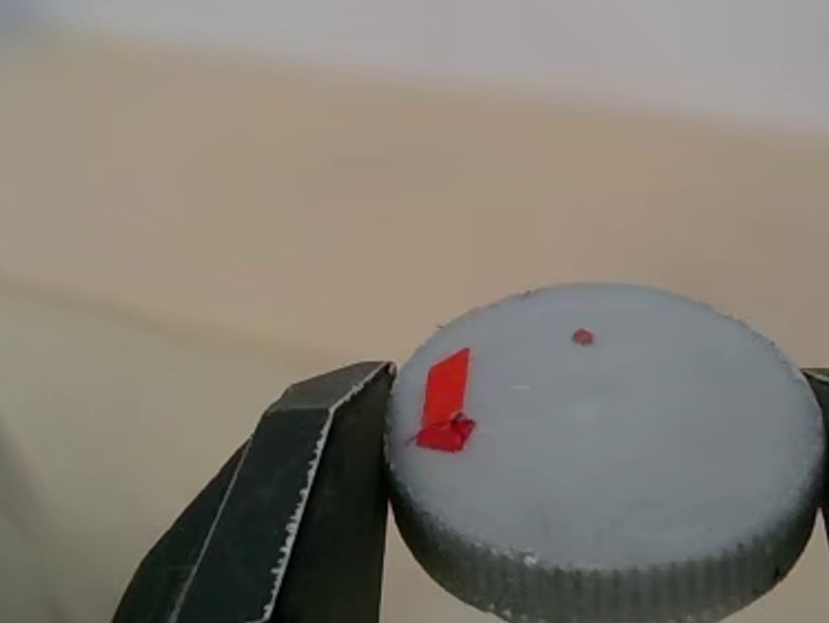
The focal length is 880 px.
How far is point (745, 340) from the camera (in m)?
0.104
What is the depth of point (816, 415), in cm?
9.4
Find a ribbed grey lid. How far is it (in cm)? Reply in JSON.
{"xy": [610, 466], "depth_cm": 8.7}
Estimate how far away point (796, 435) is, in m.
0.090
